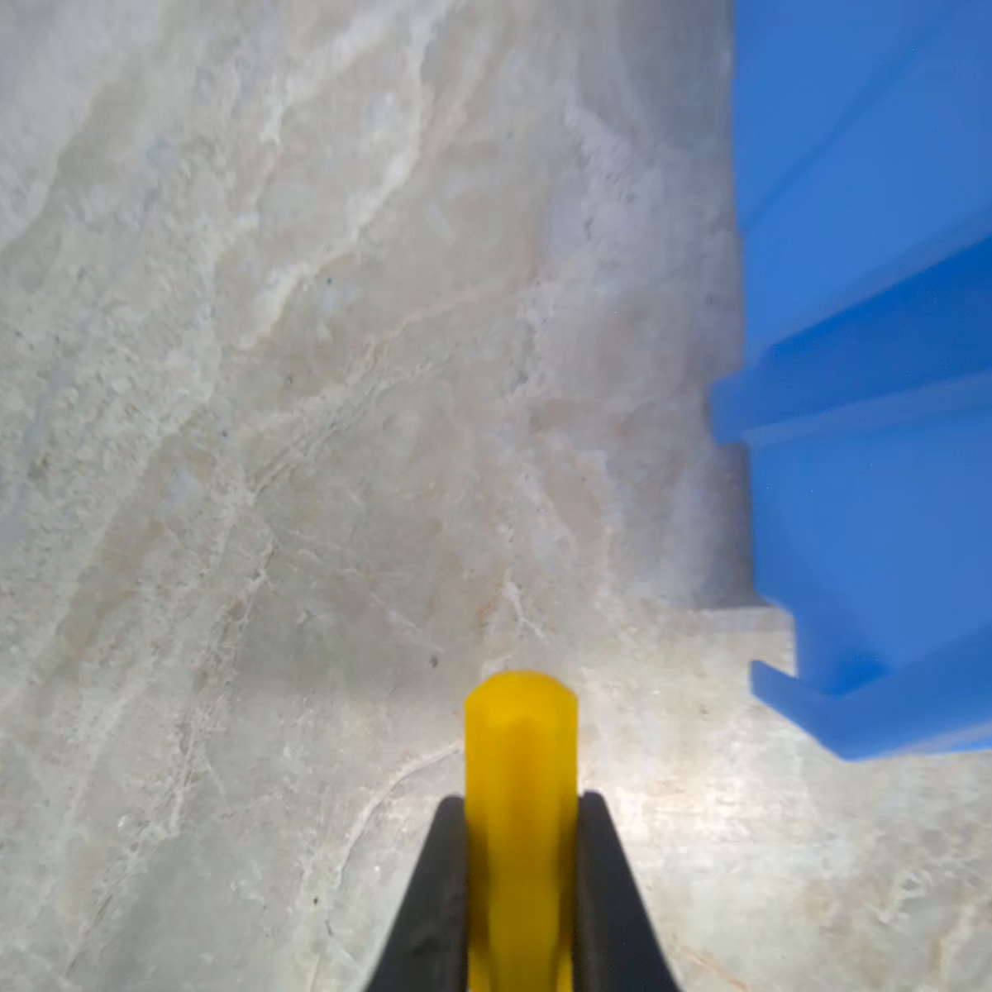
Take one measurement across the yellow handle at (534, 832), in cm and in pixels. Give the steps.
Real size ~ 1.5 cm
Edges: (468, 832), (574, 832)
Apparent size = 574 - 468 = 106 px
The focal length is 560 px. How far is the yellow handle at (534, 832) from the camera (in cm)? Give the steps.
Depth = focal length * real size / apparent size = 560 * 1.5 / 106 = 7.9 cm
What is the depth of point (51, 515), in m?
0.142
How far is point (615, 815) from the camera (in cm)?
15.6
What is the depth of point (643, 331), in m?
0.152
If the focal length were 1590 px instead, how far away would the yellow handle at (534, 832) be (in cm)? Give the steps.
Depth = focal length * real size / apparent size = 1590 * 1.5 / 106 = 22.5 cm
